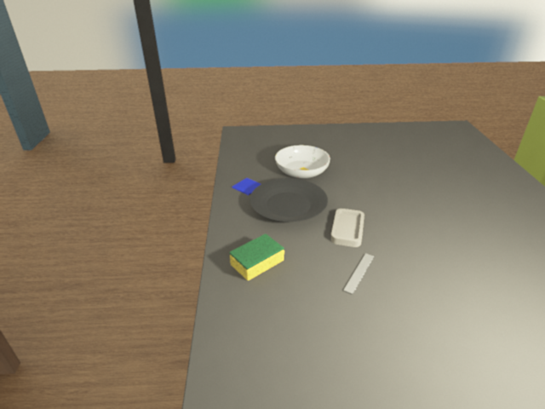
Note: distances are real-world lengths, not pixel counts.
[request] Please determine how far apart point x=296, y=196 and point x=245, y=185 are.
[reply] roughly 0.144 metres
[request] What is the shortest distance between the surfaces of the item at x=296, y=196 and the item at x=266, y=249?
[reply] roughly 0.067 metres
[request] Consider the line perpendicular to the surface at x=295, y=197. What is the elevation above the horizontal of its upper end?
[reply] roughly 89°
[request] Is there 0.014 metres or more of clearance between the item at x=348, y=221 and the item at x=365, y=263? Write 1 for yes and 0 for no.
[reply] 1
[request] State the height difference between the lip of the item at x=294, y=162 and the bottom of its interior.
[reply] roughly 0.036 metres
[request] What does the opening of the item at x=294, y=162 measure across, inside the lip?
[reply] roughly 0.146 metres
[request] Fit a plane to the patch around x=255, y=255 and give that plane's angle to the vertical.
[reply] roughly 90°
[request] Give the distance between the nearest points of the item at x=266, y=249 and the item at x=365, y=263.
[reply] roughly 0.138 metres
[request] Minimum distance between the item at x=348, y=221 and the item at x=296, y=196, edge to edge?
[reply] roughly 0.026 metres
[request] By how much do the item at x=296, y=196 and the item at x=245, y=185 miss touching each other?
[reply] roughly 0.022 metres
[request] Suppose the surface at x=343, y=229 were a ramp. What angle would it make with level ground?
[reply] roughly 0°
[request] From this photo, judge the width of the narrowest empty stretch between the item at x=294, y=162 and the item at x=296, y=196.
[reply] roughly 0.011 metres
